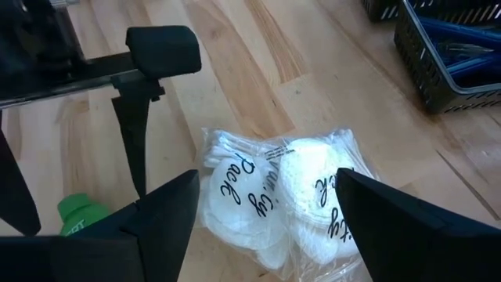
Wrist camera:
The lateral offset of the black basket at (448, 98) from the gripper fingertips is 12.8 cm to the right.
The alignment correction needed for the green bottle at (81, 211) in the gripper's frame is 13.5 cm to the left and 6.0 cm down.
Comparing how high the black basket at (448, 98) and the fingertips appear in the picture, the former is higher.
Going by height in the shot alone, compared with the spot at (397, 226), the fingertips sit higher.
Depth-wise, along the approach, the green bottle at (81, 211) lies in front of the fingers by 6.0 cm.
